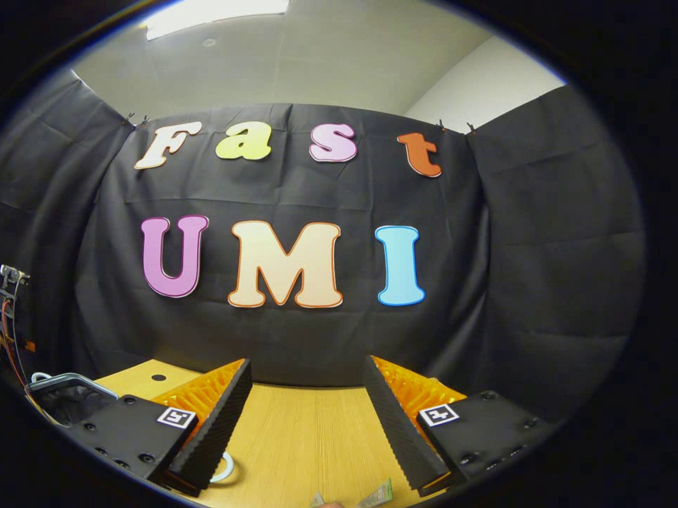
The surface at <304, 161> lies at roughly seventy-nine centimetres from the camera.
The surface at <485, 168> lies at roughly eighty-seven centimetres from the camera.
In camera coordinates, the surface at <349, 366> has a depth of sixty-eight centimetres.
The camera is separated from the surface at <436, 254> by eighty centimetres.
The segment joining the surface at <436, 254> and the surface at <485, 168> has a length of sixty-one centimetres.
